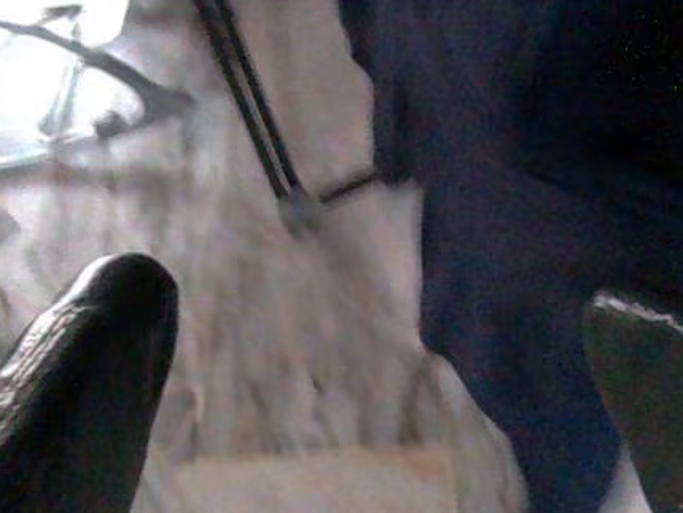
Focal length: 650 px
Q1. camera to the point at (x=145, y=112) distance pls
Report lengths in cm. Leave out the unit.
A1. 103

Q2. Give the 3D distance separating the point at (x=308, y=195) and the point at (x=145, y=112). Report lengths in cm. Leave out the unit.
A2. 34

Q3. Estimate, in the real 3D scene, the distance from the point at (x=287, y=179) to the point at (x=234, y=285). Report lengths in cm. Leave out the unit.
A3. 17

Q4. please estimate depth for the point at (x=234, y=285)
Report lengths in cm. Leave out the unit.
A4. 91

